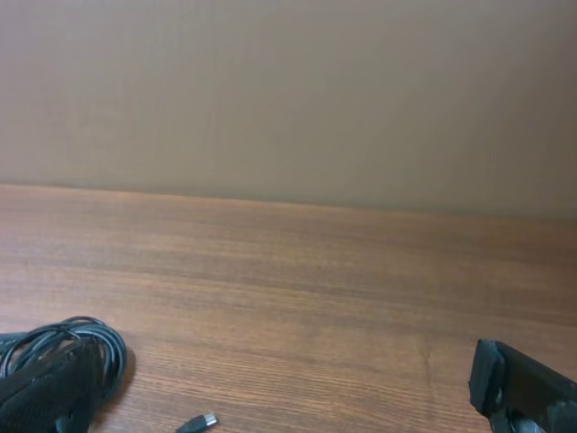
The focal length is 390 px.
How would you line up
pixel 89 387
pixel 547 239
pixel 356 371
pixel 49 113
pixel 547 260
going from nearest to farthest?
1. pixel 89 387
2. pixel 356 371
3. pixel 547 260
4. pixel 547 239
5. pixel 49 113

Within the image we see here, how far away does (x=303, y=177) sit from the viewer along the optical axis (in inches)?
24.95

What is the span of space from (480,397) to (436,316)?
0.318 meters

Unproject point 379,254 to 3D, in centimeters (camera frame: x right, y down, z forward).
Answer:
(11.6, 4.8, 49.9)

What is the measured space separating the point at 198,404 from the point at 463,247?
0.385m

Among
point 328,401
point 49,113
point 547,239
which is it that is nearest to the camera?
point 328,401

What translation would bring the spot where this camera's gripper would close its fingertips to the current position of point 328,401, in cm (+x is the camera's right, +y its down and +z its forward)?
(3.0, 10.9, 20.6)

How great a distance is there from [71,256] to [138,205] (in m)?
0.161

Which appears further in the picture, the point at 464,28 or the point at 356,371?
the point at 464,28

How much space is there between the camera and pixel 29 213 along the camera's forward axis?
60.2 cm

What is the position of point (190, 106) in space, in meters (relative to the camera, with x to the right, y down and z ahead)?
(-0.153, -0.172, 0.610)

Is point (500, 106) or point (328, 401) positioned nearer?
point (328, 401)

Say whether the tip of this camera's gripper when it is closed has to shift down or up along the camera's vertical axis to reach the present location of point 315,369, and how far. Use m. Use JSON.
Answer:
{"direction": "down", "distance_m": 0.095}

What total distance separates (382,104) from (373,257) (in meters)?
0.231

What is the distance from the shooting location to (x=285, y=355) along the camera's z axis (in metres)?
0.344

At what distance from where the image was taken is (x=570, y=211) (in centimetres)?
58.7

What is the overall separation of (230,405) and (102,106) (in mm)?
533

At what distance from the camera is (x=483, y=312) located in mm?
396

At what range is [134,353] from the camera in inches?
13.58

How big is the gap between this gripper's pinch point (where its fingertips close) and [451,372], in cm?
28.6

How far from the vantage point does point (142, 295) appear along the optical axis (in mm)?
420

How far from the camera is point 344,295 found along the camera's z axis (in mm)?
421

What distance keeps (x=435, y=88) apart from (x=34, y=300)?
56.2 centimetres

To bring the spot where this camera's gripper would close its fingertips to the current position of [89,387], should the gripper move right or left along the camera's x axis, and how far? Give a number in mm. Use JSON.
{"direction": "left", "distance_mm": 47}

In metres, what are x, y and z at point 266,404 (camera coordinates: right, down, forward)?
(-0.017, 0.144, 0.298)

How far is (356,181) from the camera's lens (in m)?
0.623

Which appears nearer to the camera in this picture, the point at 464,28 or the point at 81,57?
the point at 464,28
